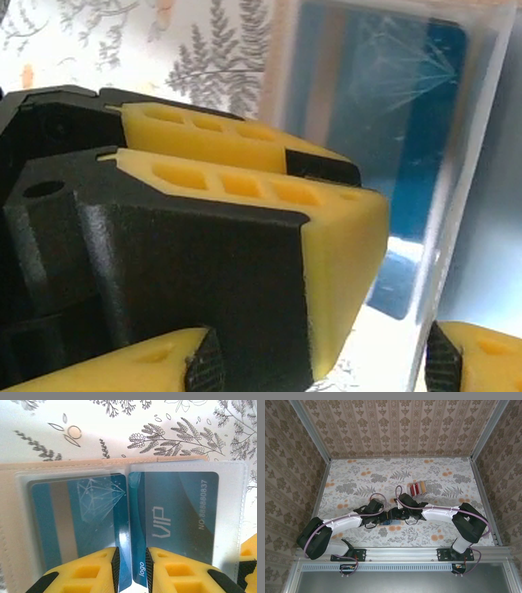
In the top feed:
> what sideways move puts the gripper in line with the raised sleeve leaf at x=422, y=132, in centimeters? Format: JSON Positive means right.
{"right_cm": 2.9}
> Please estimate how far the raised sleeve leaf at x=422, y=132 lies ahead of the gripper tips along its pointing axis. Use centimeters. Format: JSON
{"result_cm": 6.9}
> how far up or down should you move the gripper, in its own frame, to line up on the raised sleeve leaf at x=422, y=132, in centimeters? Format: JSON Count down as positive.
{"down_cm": -1.1}
